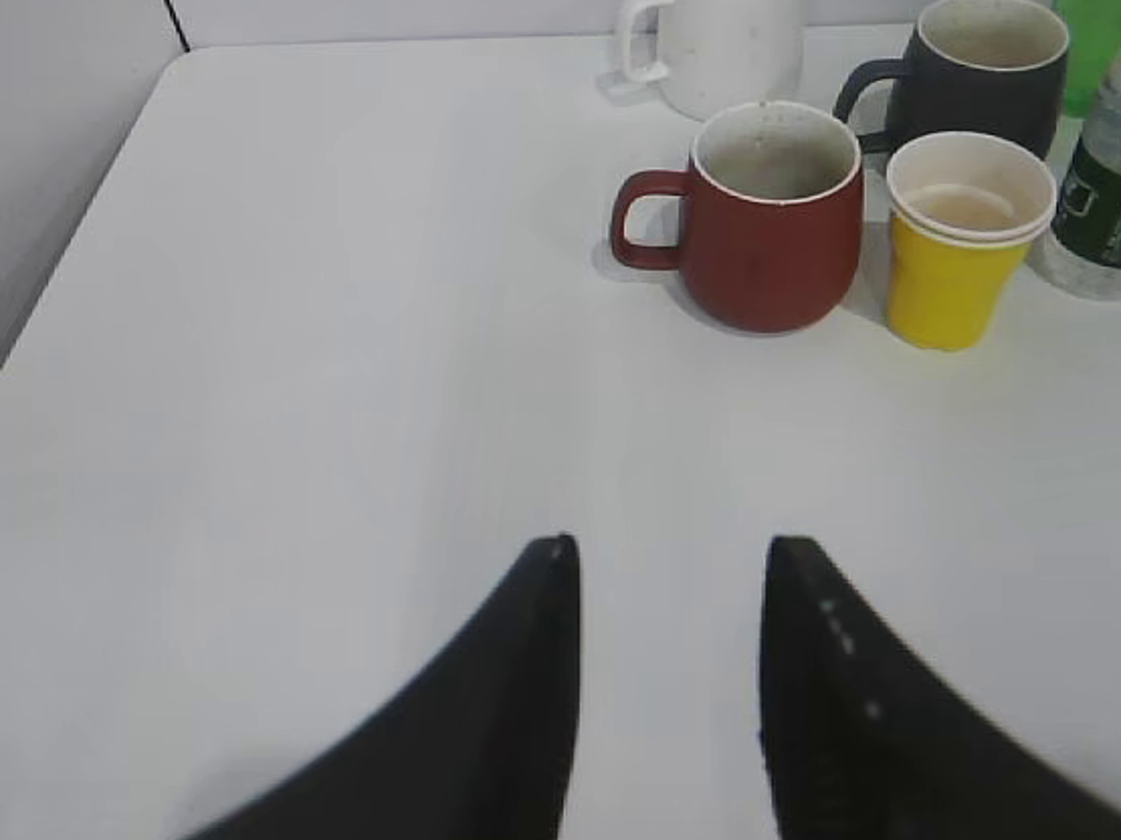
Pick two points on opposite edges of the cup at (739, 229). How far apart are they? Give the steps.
Real size ≈ 10.8 cm
Endpoints: (697, 302), (811, 107)
Size in pixels = √((811 − 697)² + (302 − 107)²) = 226 px
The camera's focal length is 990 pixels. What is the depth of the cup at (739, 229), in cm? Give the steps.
Depth = focal length × real size ÷ size in pixels = 990 × 10.8 ÷ 226 = 47.3 cm
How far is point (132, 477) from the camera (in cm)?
42.4
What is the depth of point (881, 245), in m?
0.521
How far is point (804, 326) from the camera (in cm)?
47.9
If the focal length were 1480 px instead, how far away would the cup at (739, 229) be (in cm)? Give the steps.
Depth = focal length × real size ÷ size in pixels = 1480 × 10.8 ÷ 226 = 70.7 cm
